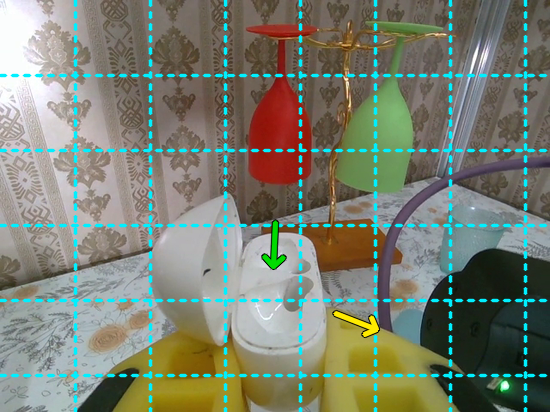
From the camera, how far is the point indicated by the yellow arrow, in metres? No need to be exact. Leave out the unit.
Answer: 0.07
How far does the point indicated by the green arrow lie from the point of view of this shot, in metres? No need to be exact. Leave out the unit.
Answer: 0.09
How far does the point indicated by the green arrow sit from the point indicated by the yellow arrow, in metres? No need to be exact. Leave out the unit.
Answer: 0.03
